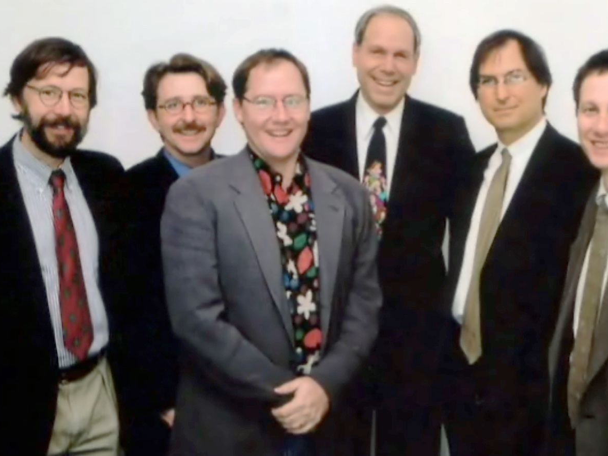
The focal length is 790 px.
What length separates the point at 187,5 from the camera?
6.77 ft

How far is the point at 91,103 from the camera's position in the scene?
1.91m

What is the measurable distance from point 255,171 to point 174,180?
0.28 m

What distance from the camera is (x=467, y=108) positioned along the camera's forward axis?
201 cm

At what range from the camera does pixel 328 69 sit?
2050 millimetres

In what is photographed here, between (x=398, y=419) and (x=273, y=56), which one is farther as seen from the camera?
(x=398, y=419)

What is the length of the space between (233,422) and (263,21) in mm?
1020

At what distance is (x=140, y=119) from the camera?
6.73ft

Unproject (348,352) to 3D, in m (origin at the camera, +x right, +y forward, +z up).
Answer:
(0.10, 1.73, -0.27)

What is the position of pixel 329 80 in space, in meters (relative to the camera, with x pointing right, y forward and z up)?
(0.07, 2.05, 0.39)

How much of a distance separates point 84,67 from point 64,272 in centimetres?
49

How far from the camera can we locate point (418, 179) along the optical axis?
78.8 inches

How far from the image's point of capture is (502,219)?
190cm

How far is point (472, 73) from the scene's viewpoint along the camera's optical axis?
1981 mm

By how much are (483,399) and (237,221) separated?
2.63ft

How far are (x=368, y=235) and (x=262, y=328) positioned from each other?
342 mm

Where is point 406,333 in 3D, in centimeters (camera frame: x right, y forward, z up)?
(26, 202, -27)

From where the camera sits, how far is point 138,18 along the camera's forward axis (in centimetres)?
206

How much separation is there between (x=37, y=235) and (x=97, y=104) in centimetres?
42
